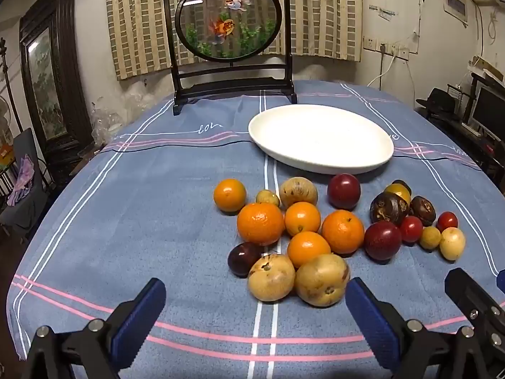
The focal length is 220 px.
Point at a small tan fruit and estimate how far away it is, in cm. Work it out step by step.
Pixel: (295, 189)
Endpoints: (279, 193), (316, 189)
Apparent size = √((316 - 279)² + (193 - 189)²) = 37 px
Actual size ≈ 4.0 cm
Distance = focal length · actual size / apparent size = 220 · 4.0 / 37 = 23.8 cm
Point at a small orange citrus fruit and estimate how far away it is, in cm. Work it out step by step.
Pixel: (259, 222)
Endpoints: (236, 224), (284, 224)
Apparent size = 284 - 236 = 48 px
Actual size ≈ 4.4 cm
Distance = focal length · actual size / apparent size = 220 · 4.4 / 48 = 20.2 cm
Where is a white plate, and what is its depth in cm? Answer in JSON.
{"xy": [313, 138], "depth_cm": 37.6}
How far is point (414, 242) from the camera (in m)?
0.208
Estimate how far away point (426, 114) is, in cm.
98.2
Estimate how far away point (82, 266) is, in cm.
20.0
